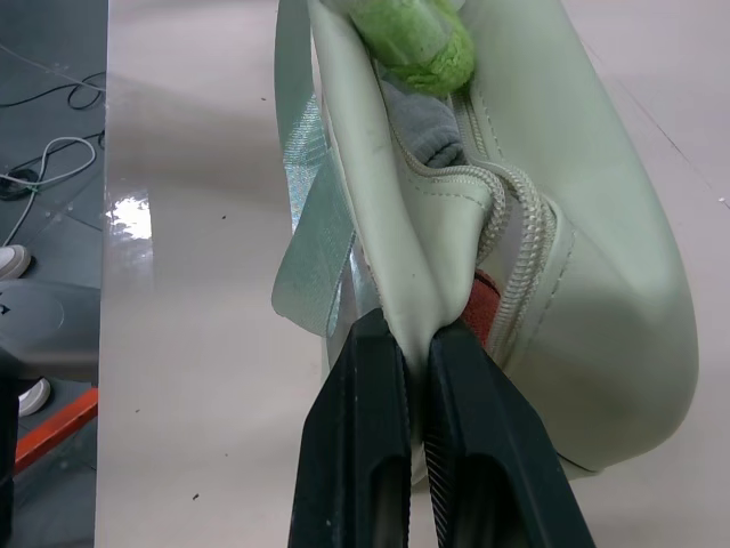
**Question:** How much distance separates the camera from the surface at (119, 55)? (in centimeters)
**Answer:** 37 cm, roughly.

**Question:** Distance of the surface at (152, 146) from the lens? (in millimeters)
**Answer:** Roughly 312 mm from the viewpoint.

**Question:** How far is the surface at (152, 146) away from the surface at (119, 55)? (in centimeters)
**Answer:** 12 cm

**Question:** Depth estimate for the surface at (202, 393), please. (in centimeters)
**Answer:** 22 cm or so.

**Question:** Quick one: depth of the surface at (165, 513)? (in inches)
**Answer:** Somewhere near 8 in.

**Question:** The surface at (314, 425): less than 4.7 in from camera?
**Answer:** Yes.

